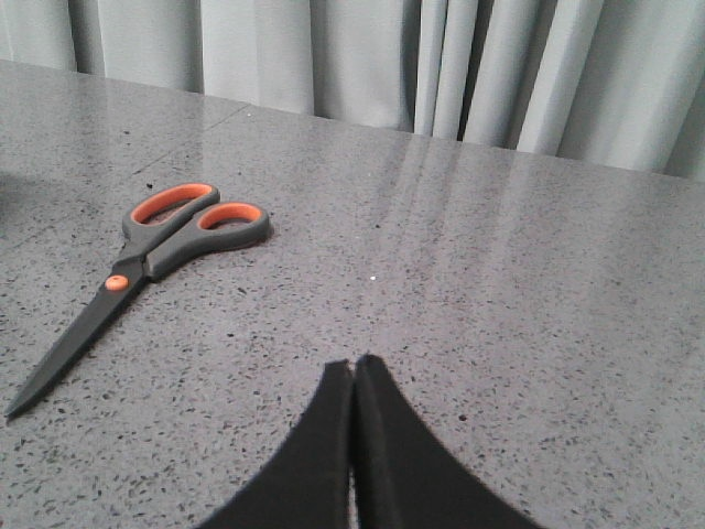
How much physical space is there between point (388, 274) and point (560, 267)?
0.118 meters

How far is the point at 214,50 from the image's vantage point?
23.91 inches

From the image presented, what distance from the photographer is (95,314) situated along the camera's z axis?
0.238m

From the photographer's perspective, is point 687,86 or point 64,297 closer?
point 64,297

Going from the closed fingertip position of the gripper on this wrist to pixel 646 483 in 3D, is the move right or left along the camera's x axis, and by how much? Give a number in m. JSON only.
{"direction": "right", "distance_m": 0.106}

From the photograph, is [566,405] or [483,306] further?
[483,306]

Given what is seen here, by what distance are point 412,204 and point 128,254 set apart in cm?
21.2

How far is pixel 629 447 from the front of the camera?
0.215 meters

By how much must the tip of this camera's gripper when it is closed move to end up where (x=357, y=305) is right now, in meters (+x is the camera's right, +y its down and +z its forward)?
(0.000, -0.004, 0.161)

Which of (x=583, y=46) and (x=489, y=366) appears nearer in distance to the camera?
(x=489, y=366)

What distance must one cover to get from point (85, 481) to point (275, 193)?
0.256 m

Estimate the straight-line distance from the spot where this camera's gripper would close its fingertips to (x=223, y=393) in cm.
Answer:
11.2

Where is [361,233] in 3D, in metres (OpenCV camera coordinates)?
(0.003, -0.013, 0.355)

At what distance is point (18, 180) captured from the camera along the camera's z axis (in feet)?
1.180

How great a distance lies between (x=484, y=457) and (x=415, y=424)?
0.132m

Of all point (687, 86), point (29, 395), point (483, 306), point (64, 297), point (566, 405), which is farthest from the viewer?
point (687, 86)

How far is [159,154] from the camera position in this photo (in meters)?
0.438

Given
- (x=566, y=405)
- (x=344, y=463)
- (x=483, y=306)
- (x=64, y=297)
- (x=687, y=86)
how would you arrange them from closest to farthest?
(x=344, y=463) < (x=566, y=405) < (x=64, y=297) < (x=483, y=306) < (x=687, y=86)

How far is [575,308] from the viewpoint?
0.304m

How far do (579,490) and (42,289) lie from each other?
0.247 m

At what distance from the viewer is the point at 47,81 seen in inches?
22.73

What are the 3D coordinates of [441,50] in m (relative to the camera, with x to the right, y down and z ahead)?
(0.091, -0.218, 0.584)

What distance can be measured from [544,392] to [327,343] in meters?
0.098

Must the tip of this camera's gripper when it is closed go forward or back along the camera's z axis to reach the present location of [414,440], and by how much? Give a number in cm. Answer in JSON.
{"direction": "back", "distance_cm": 3.7}

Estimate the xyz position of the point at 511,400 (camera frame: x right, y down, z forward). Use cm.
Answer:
(6.6, 6.3, 23.0)

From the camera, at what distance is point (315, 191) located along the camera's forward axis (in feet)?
1.358

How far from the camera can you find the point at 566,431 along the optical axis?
218 millimetres
